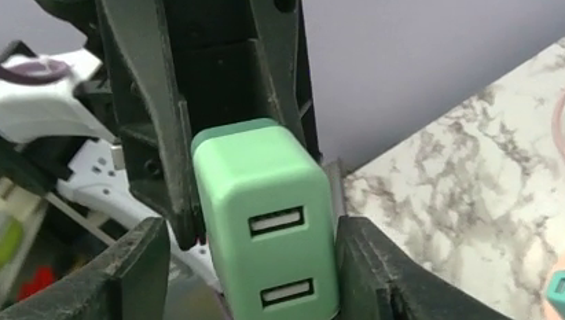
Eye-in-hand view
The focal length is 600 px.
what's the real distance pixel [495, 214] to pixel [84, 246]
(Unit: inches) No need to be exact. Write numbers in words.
one hundred one inches
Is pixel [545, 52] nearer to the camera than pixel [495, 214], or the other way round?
pixel [495, 214]
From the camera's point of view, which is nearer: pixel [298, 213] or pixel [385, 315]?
pixel [385, 315]
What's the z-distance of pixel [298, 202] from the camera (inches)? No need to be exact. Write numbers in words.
five inches
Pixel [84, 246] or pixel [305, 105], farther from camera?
pixel [84, 246]
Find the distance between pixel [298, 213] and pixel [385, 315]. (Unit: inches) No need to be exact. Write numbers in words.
two inches
